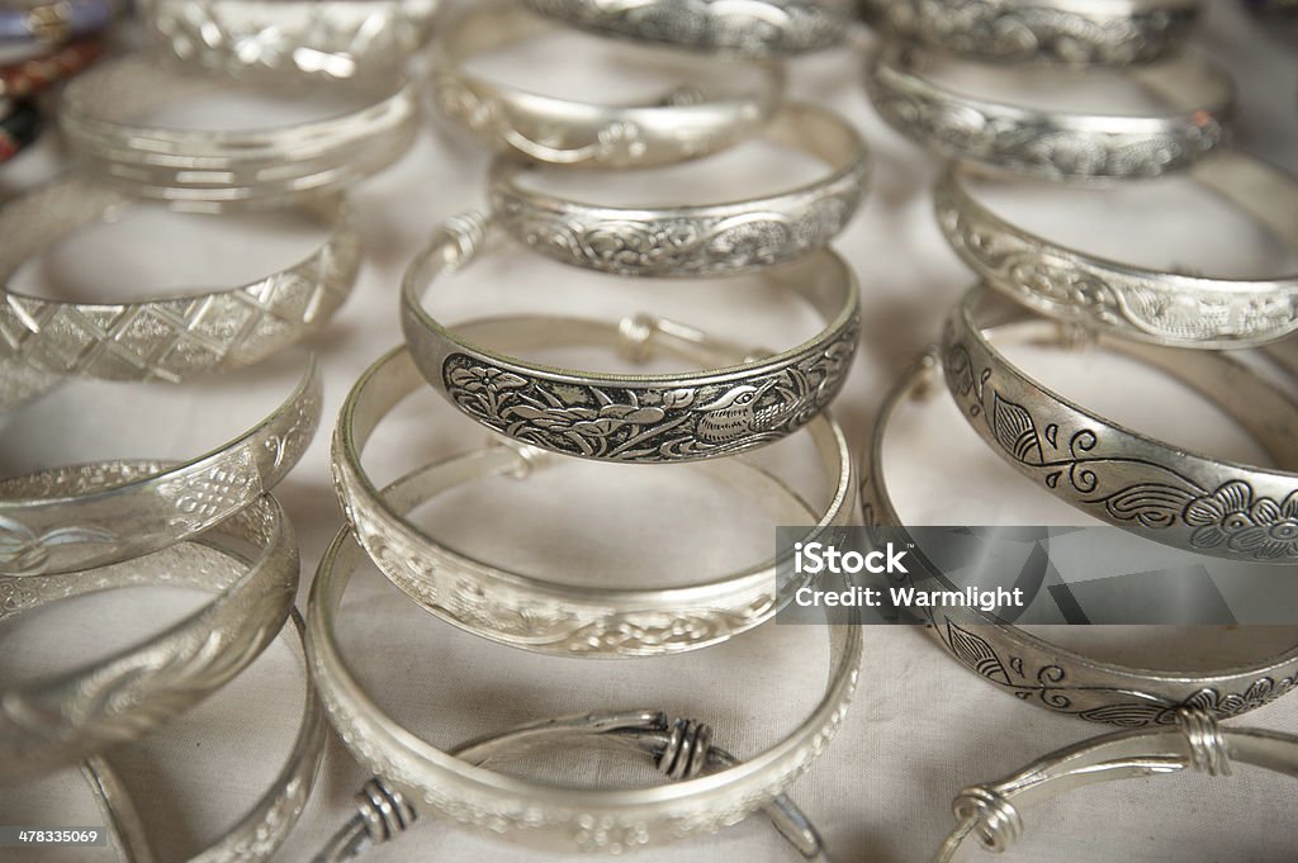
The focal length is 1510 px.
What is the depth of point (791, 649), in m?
0.23
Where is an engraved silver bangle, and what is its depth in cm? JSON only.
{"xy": [548, 801], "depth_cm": 18.4}
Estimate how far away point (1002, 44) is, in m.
0.26
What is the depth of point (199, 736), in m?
0.21
